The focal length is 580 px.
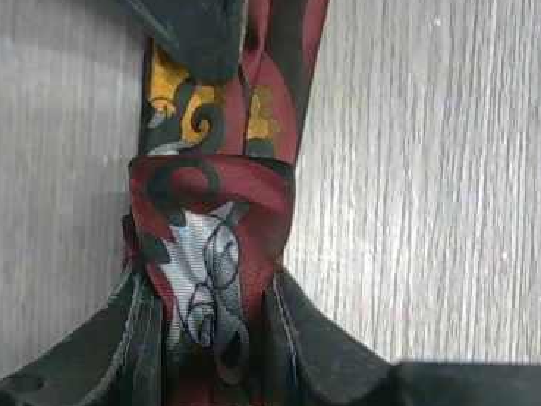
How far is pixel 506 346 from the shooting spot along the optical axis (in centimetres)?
18.4

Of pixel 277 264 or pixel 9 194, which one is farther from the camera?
pixel 9 194

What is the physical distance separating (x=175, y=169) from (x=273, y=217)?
0.025 m

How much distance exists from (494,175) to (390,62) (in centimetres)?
4.8

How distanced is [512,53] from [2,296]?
0.173m

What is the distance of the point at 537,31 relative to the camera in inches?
7.46

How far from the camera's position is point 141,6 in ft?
0.454

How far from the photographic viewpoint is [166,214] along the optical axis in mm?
128

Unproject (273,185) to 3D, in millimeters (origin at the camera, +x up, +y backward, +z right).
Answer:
(4, -136, 0)

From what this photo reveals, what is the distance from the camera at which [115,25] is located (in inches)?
6.57

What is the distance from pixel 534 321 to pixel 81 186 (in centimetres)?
14.6

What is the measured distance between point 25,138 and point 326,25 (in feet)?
0.315

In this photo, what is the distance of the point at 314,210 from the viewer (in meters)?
0.175

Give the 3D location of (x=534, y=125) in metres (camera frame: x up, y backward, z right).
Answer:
(0.025, -0.188, 0.083)

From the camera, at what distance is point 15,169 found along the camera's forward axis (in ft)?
0.528

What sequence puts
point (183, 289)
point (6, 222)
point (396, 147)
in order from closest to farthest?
point (183, 289) → point (6, 222) → point (396, 147)

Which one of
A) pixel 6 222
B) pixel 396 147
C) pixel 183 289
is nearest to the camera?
pixel 183 289

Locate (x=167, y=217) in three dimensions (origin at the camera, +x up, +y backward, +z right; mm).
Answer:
(-3, -127, -23)

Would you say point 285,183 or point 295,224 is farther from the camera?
point 295,224

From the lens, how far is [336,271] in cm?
17.6

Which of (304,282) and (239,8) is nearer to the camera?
(239,8)

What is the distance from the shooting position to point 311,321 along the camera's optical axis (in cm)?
10.1

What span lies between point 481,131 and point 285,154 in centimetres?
6.5
